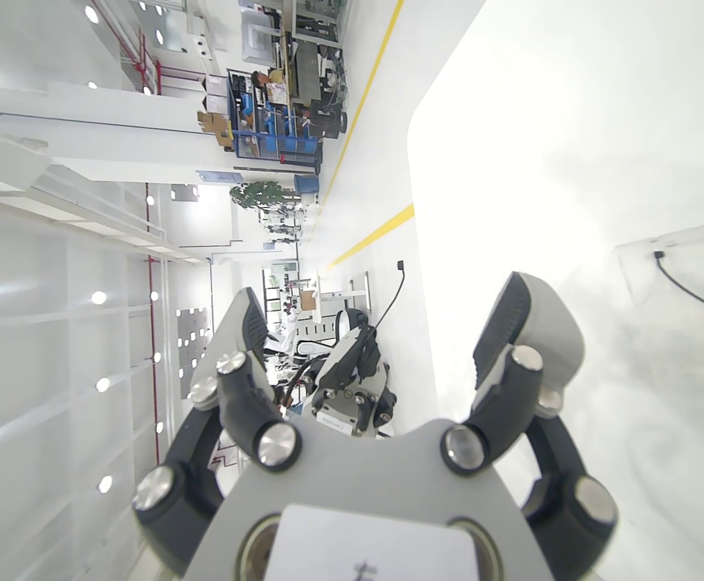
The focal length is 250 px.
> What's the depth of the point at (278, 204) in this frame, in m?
5.762 m
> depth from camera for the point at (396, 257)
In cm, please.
212.0 cm
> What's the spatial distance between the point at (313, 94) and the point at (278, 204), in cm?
291.8 cm
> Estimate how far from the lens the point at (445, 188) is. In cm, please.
38.0 cm
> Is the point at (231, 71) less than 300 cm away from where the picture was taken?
No
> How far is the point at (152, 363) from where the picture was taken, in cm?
541.9 cm
